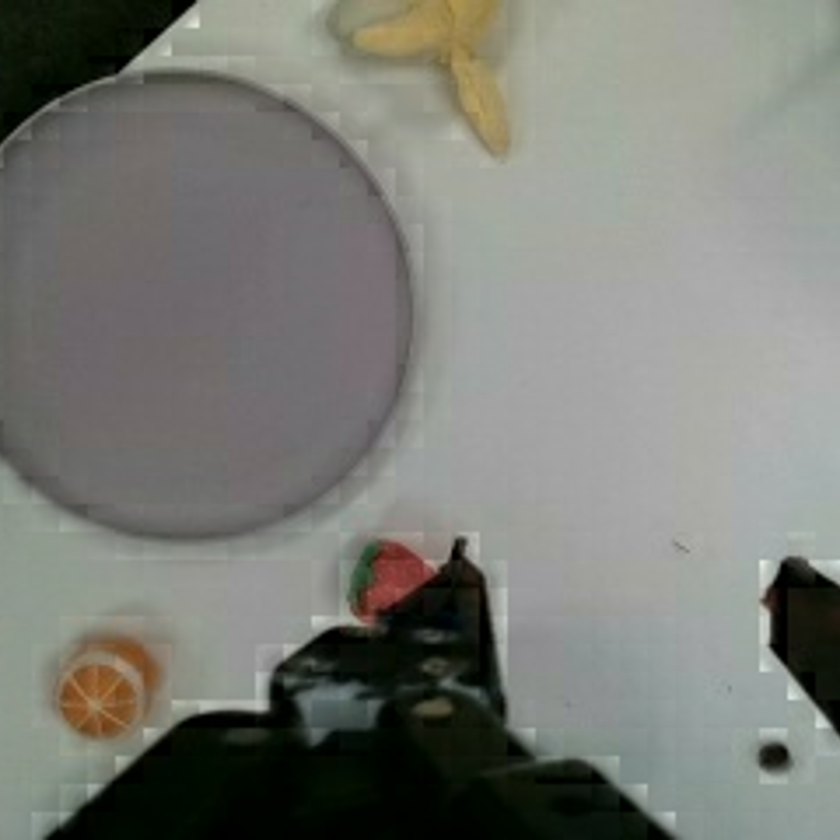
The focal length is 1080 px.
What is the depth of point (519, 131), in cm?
58.3
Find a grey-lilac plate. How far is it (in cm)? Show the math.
Position in the image: (180, 302)
Edges: (180, 71), (180, 537)
Apparent span = 537 - 71 = 466 px
Actual span ~ 24.1 cm
Distance = focal length * actual span / apparent span = 1080 * 24.1 / 466 = 55.9 cm
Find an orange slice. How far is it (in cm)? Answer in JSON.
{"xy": [103, 687], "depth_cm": 56.5}
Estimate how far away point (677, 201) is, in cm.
58.8
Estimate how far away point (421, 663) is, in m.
0.123
